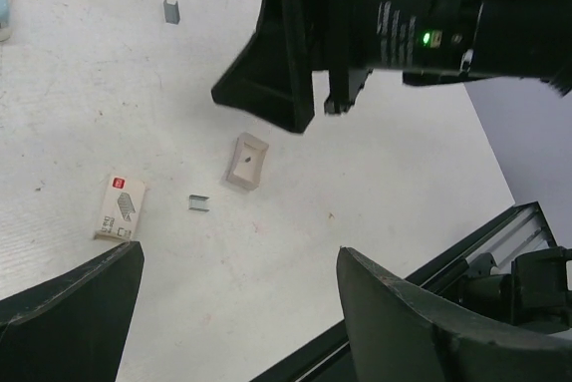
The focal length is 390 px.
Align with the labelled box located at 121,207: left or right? That's left.
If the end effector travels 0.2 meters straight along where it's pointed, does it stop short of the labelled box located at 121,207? No.
